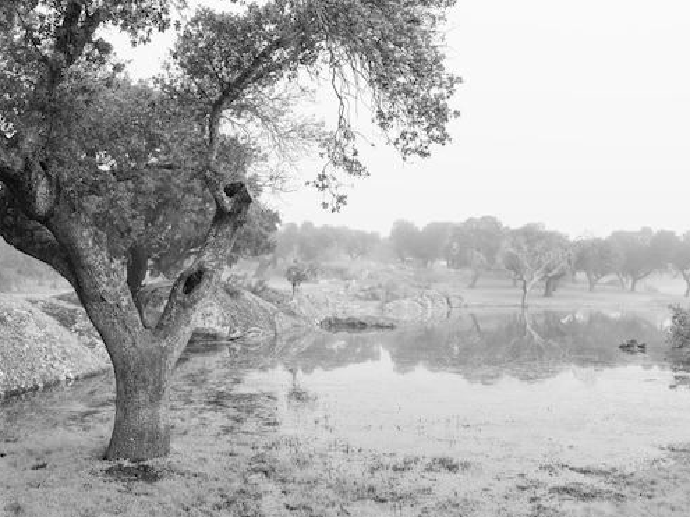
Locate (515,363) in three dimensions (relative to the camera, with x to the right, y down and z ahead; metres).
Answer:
(7.48, 4.62, 27.48)

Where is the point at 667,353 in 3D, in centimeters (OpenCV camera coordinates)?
(1583, 468, 3105)

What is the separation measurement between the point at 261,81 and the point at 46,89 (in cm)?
461

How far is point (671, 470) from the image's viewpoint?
11.2 meters

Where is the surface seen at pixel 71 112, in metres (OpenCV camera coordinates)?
(-5.24, -2.81, 11.64)

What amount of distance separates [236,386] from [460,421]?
8055 millimetres

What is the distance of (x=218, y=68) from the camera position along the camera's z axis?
1304 cm

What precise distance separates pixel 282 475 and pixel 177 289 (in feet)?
13.5

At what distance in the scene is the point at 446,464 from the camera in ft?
38.1

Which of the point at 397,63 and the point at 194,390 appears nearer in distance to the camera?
the point at 397,63

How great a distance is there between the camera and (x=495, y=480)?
10.7 metres

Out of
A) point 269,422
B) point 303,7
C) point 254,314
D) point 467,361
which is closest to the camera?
point 303,7

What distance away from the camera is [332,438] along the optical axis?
13.6 m

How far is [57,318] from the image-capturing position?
26.4 m

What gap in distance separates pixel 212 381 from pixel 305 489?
12.1m

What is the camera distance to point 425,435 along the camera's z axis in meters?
14.1

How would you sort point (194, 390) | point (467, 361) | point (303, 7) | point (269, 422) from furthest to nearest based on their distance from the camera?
point (467, 361) → point (194, 390) → point (269, 422) → point (303, 7)

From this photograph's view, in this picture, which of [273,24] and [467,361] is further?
[467,361]

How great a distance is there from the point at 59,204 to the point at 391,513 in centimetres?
782

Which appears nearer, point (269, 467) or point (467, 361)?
point (269, 467)

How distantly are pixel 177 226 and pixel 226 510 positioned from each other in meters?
28.4

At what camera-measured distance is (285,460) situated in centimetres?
1157

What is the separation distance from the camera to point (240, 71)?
1301 cm
